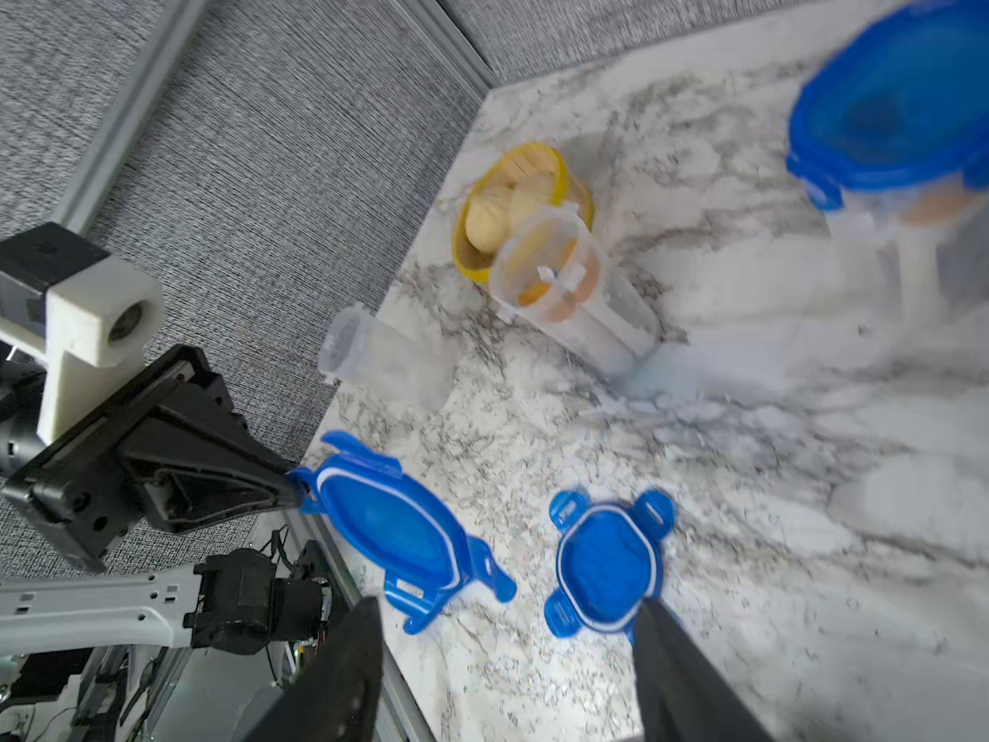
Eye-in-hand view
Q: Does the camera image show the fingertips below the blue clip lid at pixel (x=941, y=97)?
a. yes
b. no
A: a. yes
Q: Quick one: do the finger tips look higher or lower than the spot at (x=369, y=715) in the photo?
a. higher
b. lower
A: a. higher
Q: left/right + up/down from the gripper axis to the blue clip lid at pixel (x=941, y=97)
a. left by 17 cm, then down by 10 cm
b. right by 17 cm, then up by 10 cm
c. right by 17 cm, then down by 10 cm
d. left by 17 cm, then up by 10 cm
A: b. right by 17 cm, then up by 10 cm
